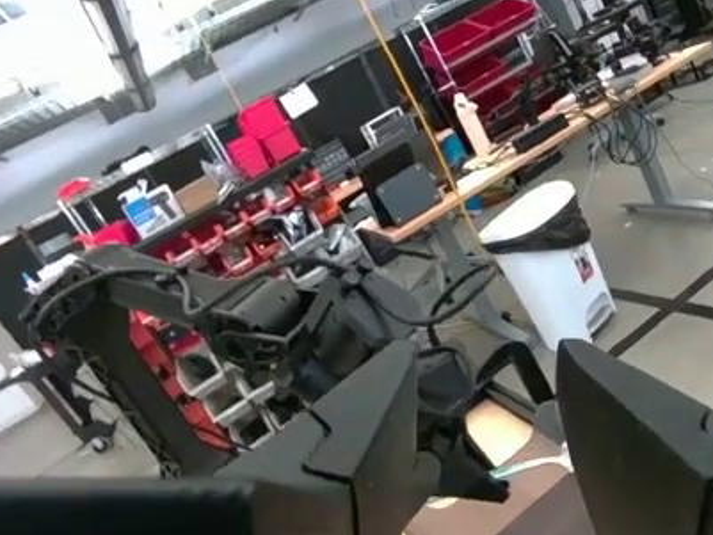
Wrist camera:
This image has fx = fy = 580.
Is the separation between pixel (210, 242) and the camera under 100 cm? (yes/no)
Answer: No.
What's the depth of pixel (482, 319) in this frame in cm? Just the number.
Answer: 285
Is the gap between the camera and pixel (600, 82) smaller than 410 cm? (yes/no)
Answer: Yes.
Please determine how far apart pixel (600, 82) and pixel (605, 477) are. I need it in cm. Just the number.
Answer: 294
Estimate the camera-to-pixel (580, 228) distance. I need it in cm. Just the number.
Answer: 221
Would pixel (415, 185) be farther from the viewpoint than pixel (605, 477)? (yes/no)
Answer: Yes.
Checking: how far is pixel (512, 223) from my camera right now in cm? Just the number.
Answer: 224
